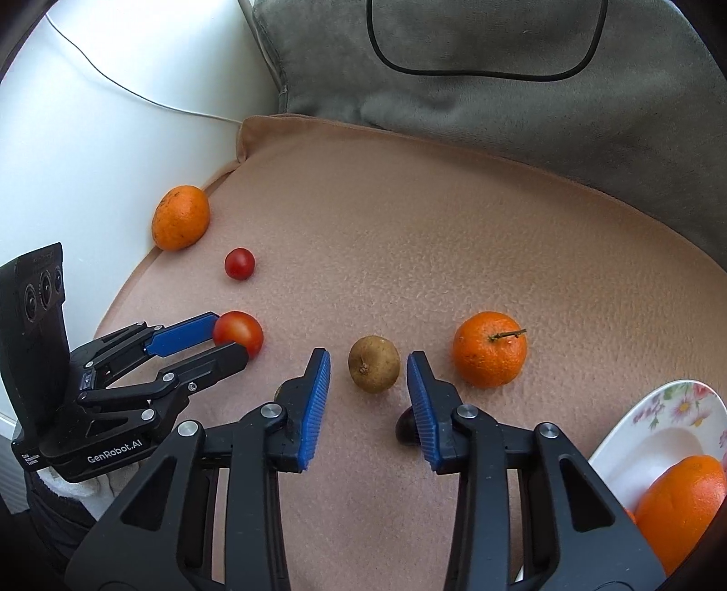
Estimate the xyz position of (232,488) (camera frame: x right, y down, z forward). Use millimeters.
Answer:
(-29, 45, 45)

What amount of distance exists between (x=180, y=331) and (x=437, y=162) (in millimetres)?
239

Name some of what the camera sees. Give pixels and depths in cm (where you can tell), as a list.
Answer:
- brown longan [374, 364]: 12.6 cm
- floral plate [654, 423]
- dark fruit [405, 430]: 11.5 cm

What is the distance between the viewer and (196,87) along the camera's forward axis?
0.213 meters

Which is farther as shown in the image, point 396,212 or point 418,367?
point 396,212

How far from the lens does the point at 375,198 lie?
0.212 m

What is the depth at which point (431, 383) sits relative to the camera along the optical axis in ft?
0.312

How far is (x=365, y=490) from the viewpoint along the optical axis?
11.3 centimetres

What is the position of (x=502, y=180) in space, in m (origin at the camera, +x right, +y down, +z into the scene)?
(0.107, -0.084, 0.189)

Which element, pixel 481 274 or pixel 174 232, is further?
pixel 174 232

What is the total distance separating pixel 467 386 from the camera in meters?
0.131

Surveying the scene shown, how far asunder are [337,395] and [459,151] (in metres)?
0.207

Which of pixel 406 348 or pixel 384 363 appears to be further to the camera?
pixel 406 348

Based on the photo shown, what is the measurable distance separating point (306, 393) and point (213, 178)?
316 millimetres

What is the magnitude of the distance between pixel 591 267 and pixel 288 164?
0.290m

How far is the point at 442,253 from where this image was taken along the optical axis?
173 millimetres

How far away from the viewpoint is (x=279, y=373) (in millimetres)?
159

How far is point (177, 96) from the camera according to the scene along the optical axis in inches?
7.92
